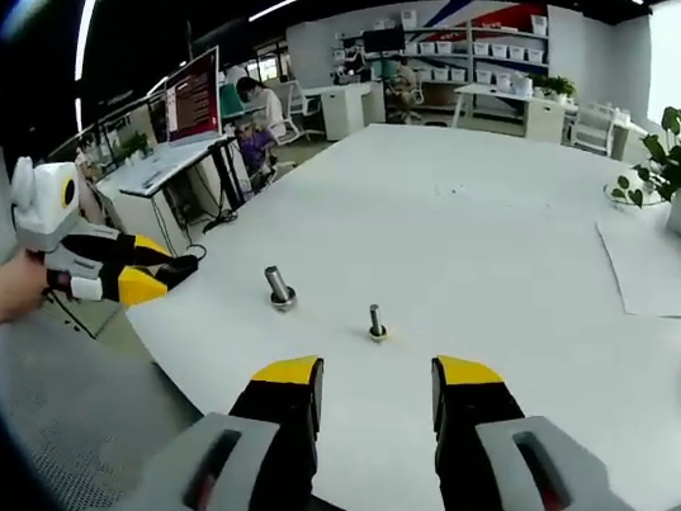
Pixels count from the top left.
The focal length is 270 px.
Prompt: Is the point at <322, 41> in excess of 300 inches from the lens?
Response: No

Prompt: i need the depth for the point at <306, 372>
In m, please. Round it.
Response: 0.09 metres

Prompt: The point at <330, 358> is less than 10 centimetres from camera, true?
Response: No

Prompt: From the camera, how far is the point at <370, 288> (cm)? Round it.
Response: 37 centimetres

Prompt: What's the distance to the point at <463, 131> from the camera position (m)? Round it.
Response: 0.90 metres

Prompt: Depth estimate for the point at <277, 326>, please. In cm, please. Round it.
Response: 35 centimetres

